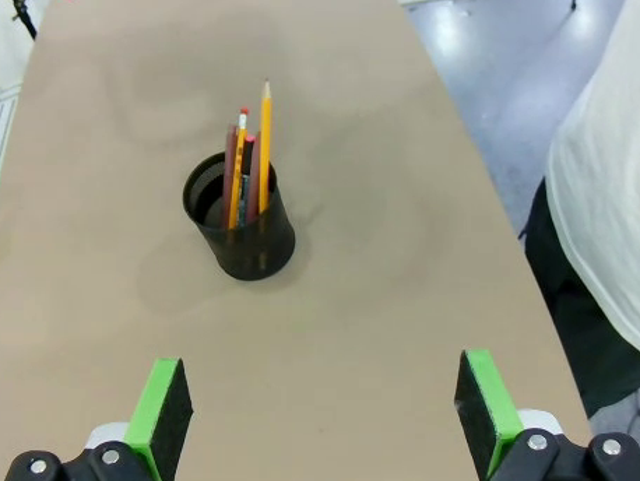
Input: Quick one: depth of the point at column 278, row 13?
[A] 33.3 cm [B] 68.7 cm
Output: [B] 68.7 cm
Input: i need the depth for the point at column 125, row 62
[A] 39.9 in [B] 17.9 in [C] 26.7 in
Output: [C] 26.7 in
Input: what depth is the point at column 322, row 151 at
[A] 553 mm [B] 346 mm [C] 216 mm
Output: [A] 553 mm
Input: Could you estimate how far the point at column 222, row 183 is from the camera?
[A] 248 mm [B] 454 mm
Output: [B] 454 mm
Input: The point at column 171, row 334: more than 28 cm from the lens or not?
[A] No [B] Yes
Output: [B] Yes
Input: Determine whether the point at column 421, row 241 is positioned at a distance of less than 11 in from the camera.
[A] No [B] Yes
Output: [A] No
